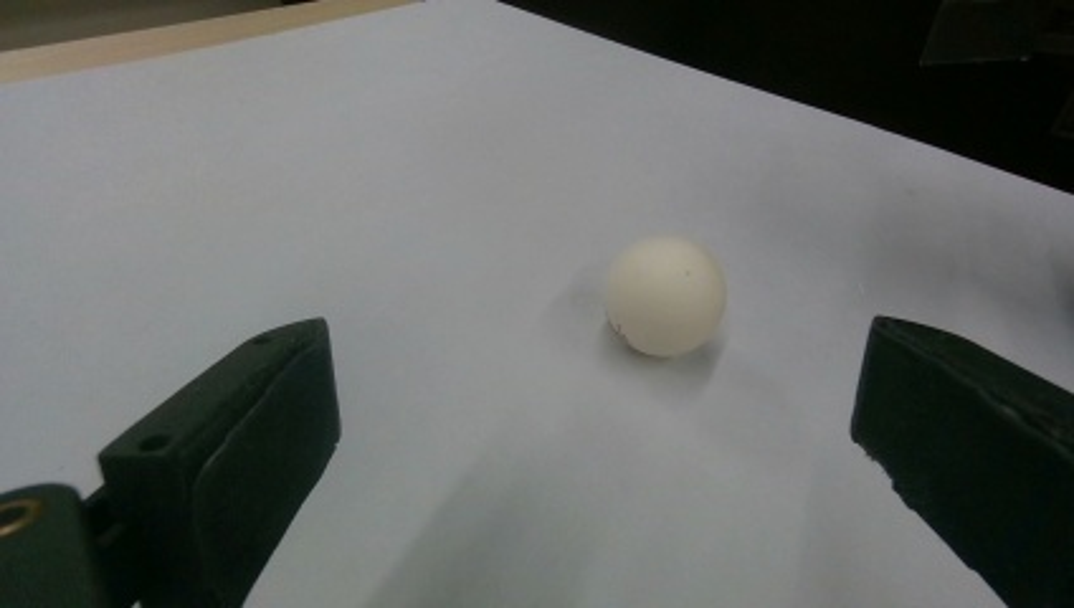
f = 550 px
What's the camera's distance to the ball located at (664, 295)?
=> 6 inches
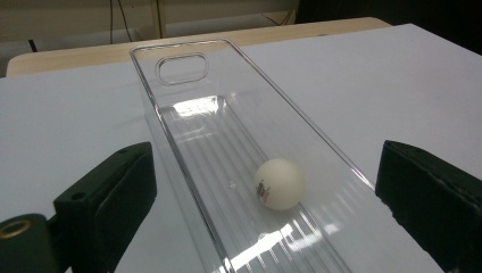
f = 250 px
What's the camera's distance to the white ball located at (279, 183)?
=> 7 inches
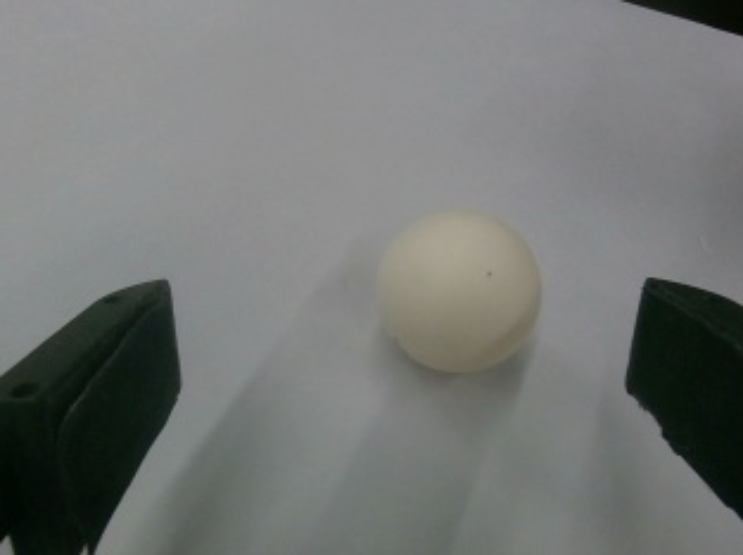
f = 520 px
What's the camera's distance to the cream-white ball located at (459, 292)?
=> 4 inches
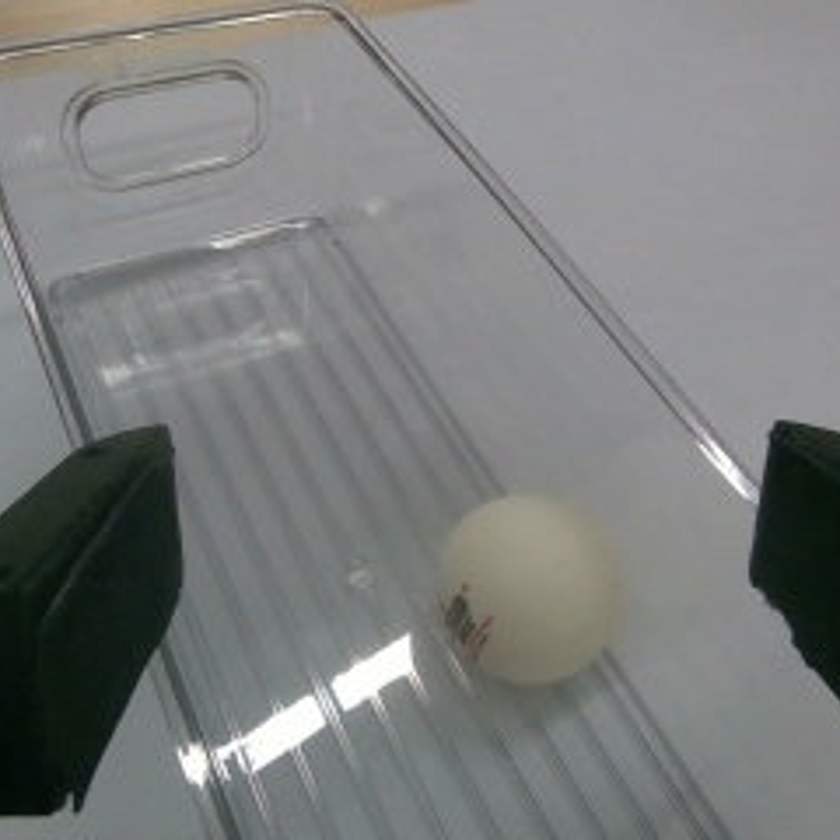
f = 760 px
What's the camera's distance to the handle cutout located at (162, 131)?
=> 11 inches
